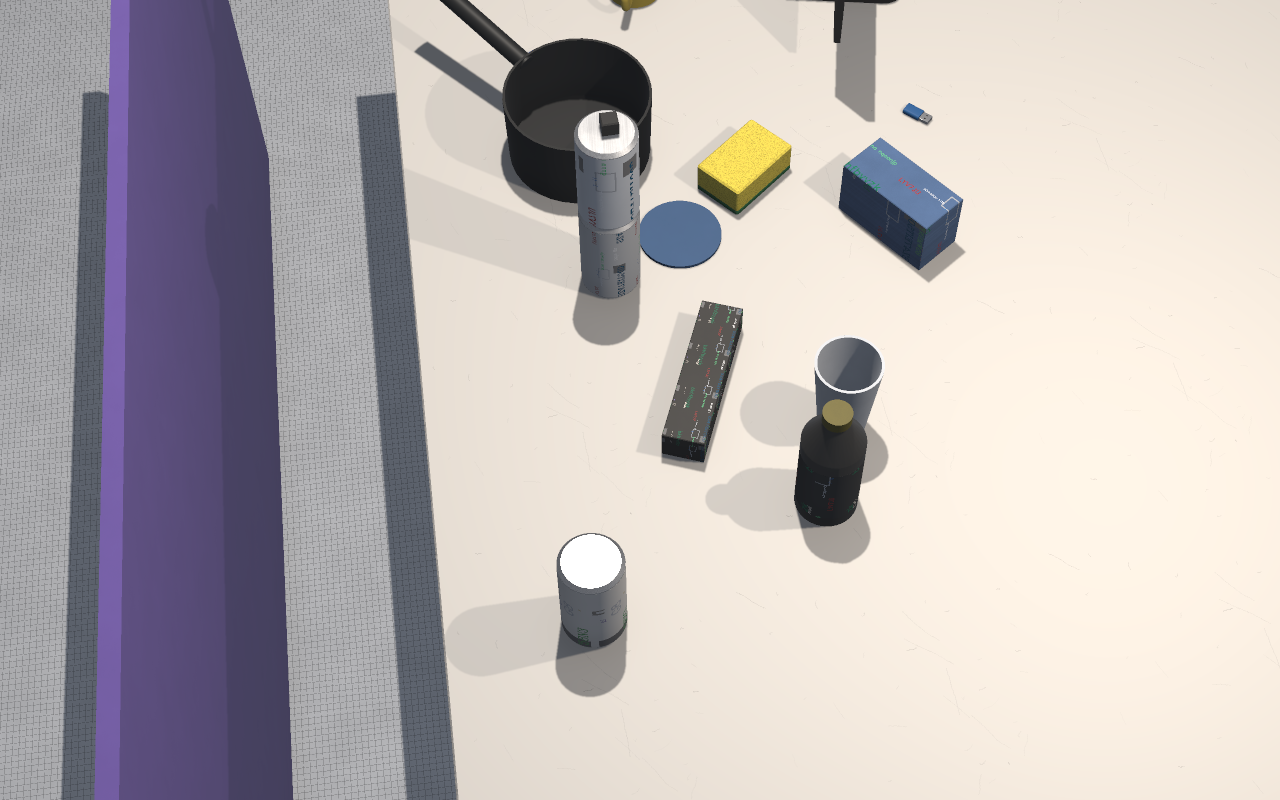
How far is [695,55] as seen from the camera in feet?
7.78

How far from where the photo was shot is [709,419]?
2.04 metres

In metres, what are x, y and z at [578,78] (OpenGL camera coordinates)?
(-0.073, 0.380, -2.308)

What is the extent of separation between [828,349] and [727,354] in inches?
5.04

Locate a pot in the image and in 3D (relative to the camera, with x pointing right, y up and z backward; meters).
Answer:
(561, 100), at (-0.093, 0.357, -2.327)

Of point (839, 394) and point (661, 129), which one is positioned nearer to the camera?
point (839, 394)

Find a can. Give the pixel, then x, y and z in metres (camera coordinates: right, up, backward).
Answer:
(610, 258), at (-0.032, 0.152, -2.107)

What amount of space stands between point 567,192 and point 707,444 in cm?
36.9

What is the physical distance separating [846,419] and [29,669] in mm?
1421

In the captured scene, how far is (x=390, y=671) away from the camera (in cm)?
275.3

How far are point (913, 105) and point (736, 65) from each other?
0.720 feet

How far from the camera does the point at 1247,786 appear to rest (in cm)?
185.2

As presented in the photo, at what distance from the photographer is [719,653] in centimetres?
193.3

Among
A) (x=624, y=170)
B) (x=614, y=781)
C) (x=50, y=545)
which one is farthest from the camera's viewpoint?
(x=50, y=545)

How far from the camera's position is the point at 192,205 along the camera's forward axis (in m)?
2.37

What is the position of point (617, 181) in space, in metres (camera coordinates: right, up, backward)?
(-0.023, 0.224, -2.001)

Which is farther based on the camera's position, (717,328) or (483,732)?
(717,328)

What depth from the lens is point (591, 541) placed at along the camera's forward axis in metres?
1.86

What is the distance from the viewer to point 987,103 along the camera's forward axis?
232.4 cm
